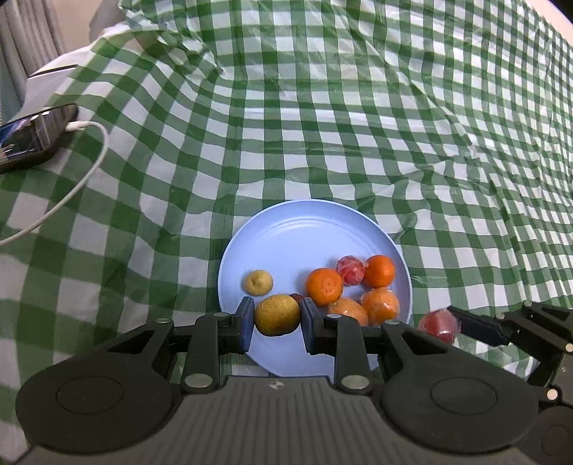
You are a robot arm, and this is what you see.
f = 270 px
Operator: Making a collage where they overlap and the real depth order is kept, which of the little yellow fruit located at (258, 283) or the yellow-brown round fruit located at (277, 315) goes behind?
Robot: the little yellow fruit
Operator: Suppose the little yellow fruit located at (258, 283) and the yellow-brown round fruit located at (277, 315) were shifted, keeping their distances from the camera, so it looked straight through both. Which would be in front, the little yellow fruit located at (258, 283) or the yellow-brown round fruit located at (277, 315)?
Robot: the yellow-brown round fruit
